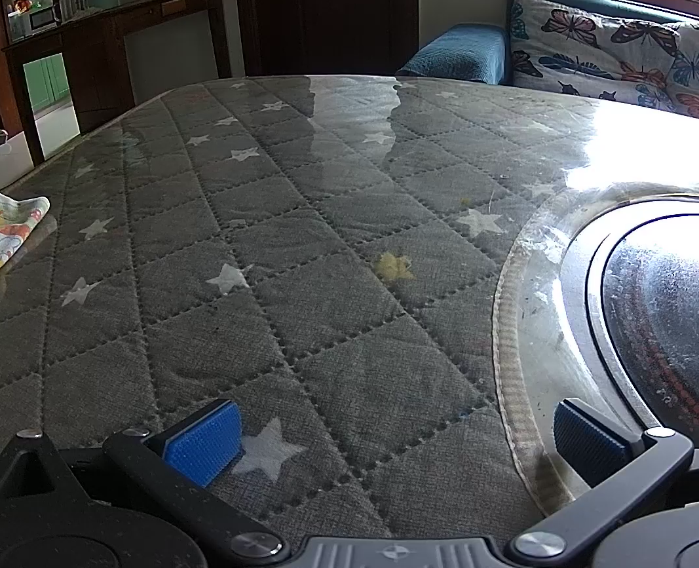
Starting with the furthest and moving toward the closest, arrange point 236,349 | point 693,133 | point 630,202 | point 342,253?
1. point 693,133
2. point 630,202
3. point 342,253
4. point 236,349

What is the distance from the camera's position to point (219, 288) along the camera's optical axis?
0.225m

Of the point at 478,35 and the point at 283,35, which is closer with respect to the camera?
the point at 478,35

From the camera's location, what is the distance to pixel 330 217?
10.57 inches

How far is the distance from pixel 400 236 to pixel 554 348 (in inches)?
3.93

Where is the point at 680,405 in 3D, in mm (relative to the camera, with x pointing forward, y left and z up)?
(150, -125, -47)

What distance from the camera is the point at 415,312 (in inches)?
7.96

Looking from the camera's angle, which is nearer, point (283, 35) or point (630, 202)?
point (630, 202)

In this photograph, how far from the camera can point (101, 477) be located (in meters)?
0.086

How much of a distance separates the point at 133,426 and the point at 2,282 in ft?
0.571

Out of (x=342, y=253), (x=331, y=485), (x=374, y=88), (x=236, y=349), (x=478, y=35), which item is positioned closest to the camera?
(x=331, y=485)

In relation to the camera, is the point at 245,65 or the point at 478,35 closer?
the point at 478,35

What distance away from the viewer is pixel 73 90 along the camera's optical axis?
2614mm

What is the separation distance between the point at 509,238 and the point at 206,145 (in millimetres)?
265

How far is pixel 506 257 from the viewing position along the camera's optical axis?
22.8 centimetres

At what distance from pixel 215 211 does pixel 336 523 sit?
20.7 cm

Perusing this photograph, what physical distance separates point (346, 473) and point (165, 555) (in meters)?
0.096

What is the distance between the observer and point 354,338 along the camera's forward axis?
193 mm

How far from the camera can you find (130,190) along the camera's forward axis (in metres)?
0.329

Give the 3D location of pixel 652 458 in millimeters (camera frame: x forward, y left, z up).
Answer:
(77, -58, -34)

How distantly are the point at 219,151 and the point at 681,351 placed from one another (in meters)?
0.342

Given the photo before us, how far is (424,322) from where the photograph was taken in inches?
7.74

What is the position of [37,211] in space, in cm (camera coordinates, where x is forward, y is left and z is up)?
(30.2, 23.1, 5.2)
